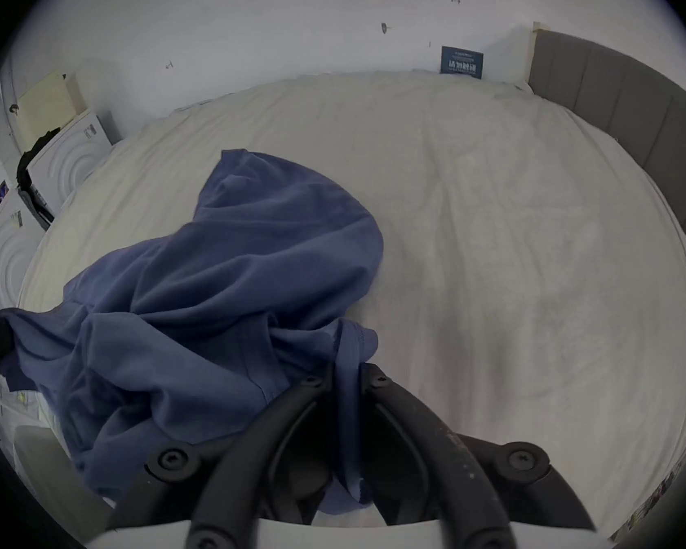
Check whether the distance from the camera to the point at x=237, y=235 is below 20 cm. Yes
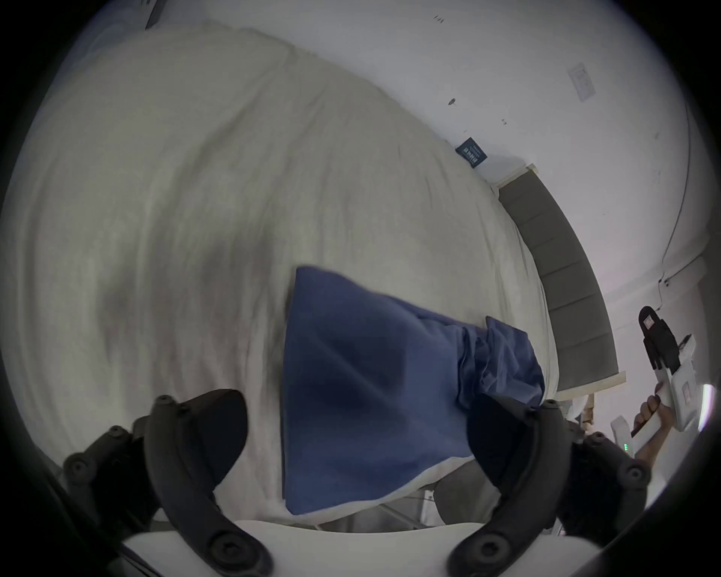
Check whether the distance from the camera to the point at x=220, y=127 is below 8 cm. No
